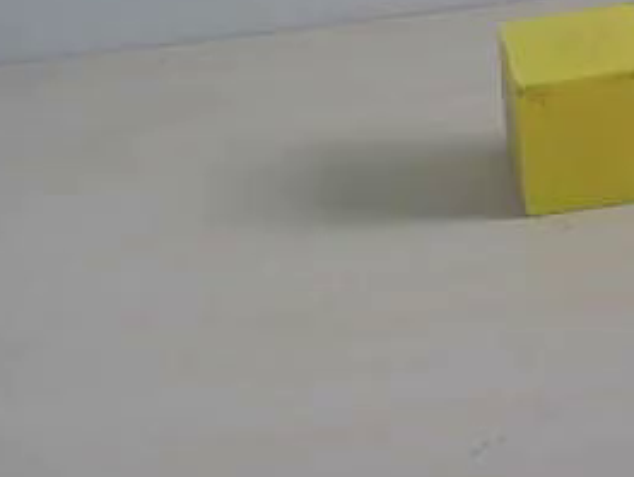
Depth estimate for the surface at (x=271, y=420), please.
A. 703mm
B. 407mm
B.
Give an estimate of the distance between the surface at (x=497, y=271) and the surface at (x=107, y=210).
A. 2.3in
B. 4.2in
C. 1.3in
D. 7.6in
D.
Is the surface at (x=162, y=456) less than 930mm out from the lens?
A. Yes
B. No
A.
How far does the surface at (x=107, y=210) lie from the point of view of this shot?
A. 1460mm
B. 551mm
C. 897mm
B.
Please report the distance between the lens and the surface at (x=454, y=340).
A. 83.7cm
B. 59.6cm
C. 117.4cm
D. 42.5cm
D.
